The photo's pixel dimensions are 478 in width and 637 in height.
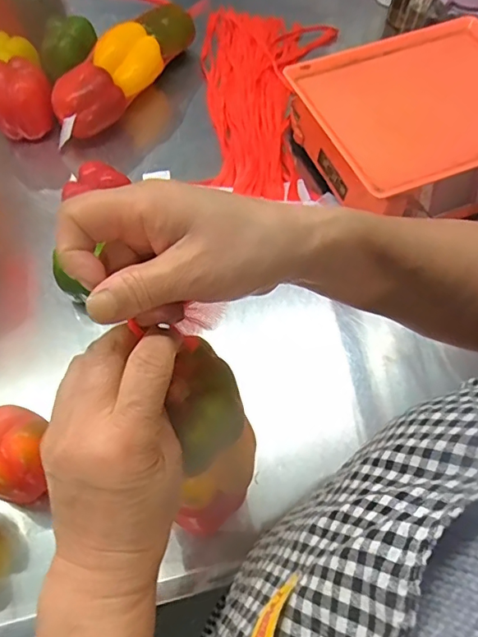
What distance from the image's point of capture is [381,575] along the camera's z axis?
17.2cm

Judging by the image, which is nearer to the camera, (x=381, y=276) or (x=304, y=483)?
(x=381, y=276)

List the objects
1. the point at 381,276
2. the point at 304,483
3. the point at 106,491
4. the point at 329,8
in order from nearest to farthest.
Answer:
the point at 106,491
the point at 381,276
the point at 304,483
the point at 329,8

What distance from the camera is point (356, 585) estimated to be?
181 mm

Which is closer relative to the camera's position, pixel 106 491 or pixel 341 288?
pixel 106 491

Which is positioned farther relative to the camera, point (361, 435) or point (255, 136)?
point (255, 136)

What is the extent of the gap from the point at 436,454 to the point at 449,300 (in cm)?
12.9

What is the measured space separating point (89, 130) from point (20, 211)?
163mm

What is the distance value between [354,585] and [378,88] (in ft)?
2.026

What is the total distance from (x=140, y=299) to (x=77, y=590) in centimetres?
14.3

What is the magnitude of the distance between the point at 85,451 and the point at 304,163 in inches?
24.99

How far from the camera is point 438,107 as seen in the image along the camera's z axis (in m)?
0.644

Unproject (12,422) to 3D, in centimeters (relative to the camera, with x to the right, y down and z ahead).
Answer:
(-21.2, 9.8, 45.8)

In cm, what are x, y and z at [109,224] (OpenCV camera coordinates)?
(-6.2, -4.5, 23.8)

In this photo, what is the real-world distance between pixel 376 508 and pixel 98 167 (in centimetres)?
55.7

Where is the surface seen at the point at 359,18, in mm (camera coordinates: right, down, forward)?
(245, -609, 1016)

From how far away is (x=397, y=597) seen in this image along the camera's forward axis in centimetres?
16.2

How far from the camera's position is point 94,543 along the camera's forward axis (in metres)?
0.235

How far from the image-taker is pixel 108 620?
231mm

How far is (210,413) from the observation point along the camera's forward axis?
30.0cm

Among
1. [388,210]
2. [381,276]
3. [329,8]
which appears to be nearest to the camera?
[381,276]

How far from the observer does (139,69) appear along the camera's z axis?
74.6 centimetres

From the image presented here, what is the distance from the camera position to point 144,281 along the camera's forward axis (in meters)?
0.236
